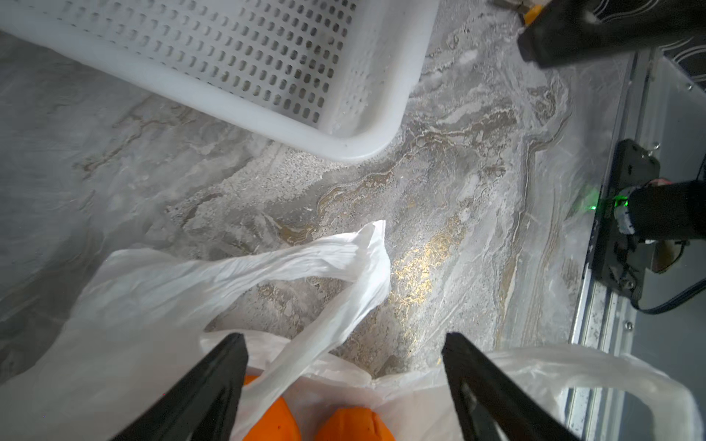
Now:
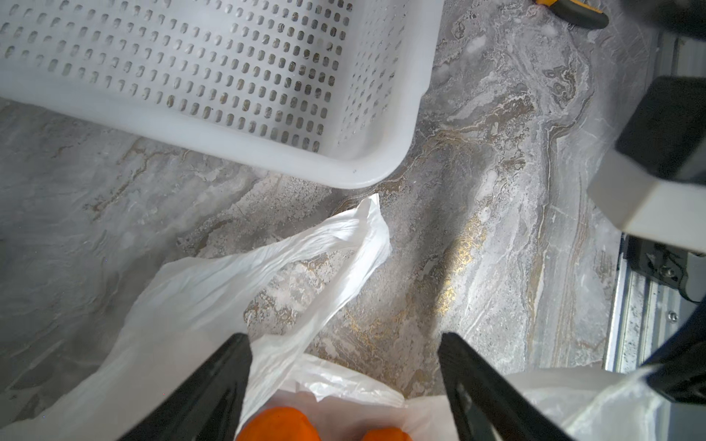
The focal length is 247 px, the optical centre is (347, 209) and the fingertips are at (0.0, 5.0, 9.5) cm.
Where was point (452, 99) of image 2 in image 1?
[443, 104]
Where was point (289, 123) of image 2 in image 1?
[286, 108]
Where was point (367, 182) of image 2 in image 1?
[357, 157]
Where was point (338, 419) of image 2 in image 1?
[307, 396]
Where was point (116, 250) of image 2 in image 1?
[103, 211]
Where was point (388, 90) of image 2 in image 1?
[383, 80]
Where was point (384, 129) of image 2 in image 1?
[376, 115]
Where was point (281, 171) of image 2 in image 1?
[277, 140]
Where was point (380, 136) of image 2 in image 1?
[371, 120]
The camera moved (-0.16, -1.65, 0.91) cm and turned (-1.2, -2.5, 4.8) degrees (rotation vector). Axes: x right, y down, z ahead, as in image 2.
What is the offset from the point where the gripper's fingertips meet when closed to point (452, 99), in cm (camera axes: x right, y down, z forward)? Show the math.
In image 1: (443, 104)
Lens distortion: small
Without the rotation = (443, 104) rotated by (1.2, 2.5, -4.8) degrees = (447, 88)
Parallax in y = 88 - 99 = -11 px
Pixels from centre = 88 - 209 = -121 px
Depth = (focal length · move down - pixels from centre · move ahead) / parallax = (247 · (-1.65) - (-121) · 0.91) / (-11) = (-407.55 - (-110.11)) / (-11) = -297.44 / (-11) = 27.0 cm
Right of the camera ≈ 11.6 cm
Down from the camera ≈ -11.3 cm
Offset = (right, down, depth) - fingertips = (11.6, -11.3, 27.0) - (0.0, 5.0, 9.5) = (11.6, -16.3, 17.5) cm
Between the fingers? no
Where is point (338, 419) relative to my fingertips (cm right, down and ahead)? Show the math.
In image 1: (307, 396)
Lens distortion: small
Without the rotation = (307, 396) rotated by (1.2, 2.5, -4.8) degrees = (334, 389)
Parallax in y = 389 - 419 = -30 px
Pixels from centre = 389 - 209 = 180 px
Depth = (focal length · move down - pixels from centre · move ahead) / parallax = (247 · (-1.65) - 180 · 0.91) / (-30) = (-407.55 - 163.8) / (-30) = -571.35 / (-30) = 19.0 cm
Right of the camera ≈ -0.7 cm
Down from the camera ≈ 15.2 cm
Offset = (right, down, depth) - fingertips = (-0.7, 15.2, 19.0) - (0.0, 5.0, 9.5) = (-0.7, 10.2, 9.5) cm
Between the fingers? no
